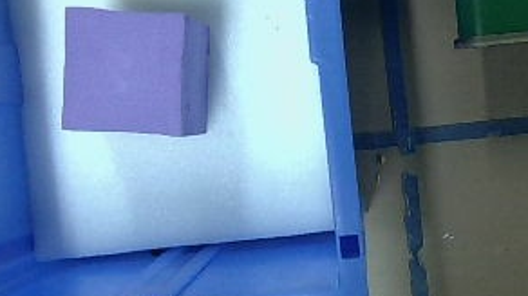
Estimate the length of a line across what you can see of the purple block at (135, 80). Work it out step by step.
Actual span ≈ 5.8 cm
Edge pixels: (134, 131), (138, 12)
Span in the image = √((138 − 134)² + (131 − 12)²) = 119 px
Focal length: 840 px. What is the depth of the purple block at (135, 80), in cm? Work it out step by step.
Distance = focal length × actual span / span in the image = 840 × 5.8 / 119 = 40.9 cm
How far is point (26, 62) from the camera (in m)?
0.474
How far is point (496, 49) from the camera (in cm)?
49.3
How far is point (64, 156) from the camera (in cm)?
47.7
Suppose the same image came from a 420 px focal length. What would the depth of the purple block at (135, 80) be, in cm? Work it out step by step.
Distance = focal length × actual span / span in the image = 420 × 5.8 / 119 = 20.5 cm
